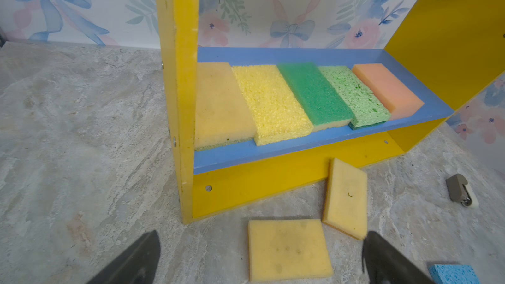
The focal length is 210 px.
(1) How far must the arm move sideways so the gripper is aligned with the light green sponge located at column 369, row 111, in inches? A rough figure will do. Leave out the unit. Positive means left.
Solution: -6
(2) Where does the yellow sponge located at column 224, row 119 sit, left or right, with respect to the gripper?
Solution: left
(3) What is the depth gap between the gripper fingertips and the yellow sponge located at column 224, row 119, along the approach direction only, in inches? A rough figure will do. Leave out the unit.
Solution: 6
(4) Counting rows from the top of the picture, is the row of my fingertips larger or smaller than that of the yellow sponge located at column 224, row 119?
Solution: larger
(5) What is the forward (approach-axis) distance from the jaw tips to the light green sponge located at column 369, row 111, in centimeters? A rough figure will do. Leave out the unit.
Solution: 22
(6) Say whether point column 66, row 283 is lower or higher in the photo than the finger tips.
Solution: lower
